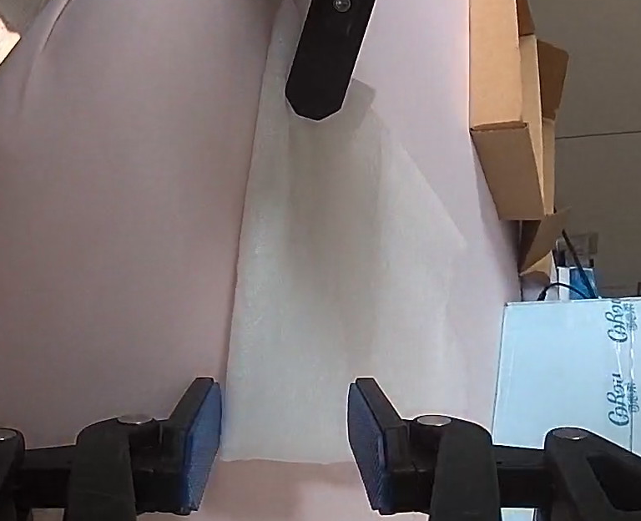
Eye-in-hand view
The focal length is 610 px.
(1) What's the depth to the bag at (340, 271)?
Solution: About 251 millimeters.
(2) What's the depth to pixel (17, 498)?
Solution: About 79 millimeters.
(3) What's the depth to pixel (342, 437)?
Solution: About 247 millimeters.
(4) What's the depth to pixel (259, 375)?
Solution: About 195 millimeters.
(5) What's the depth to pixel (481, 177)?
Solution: About 553 millimeters.
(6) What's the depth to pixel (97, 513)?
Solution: About 68 millimeters.
